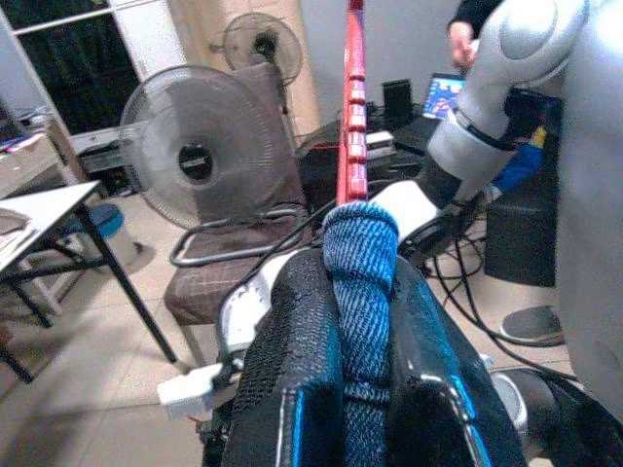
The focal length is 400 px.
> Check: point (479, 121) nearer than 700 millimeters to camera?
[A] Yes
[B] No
[A]
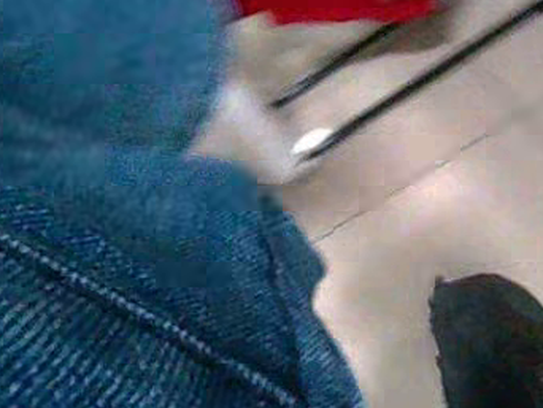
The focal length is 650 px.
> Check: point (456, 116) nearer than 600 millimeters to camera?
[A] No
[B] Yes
[A]
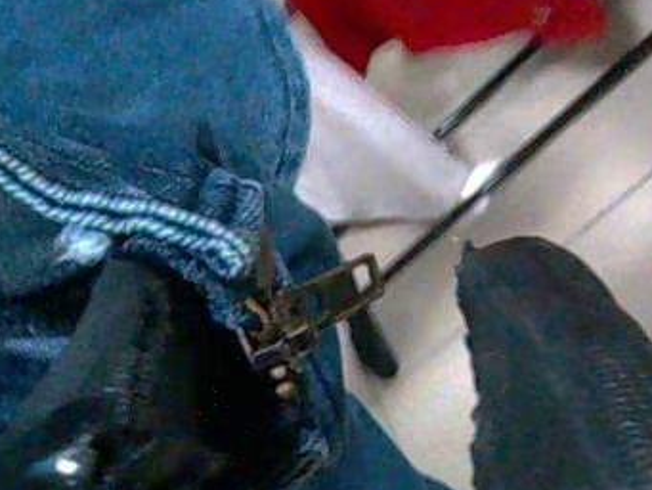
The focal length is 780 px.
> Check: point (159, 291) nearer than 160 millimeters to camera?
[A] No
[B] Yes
[B]
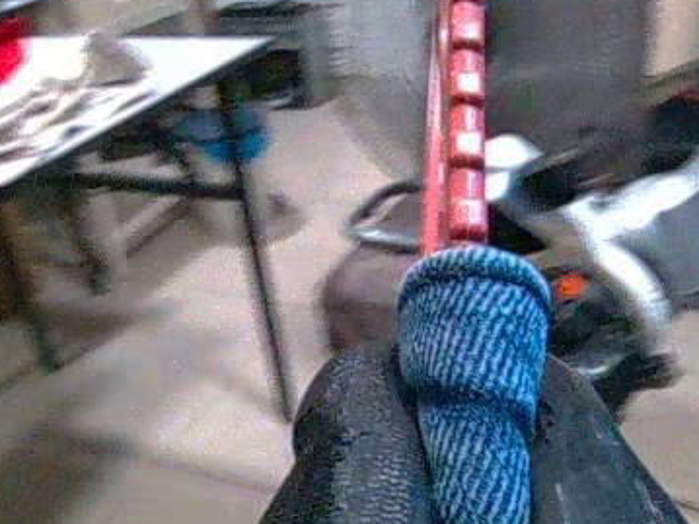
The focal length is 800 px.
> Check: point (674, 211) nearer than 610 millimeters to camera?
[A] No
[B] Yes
[B]
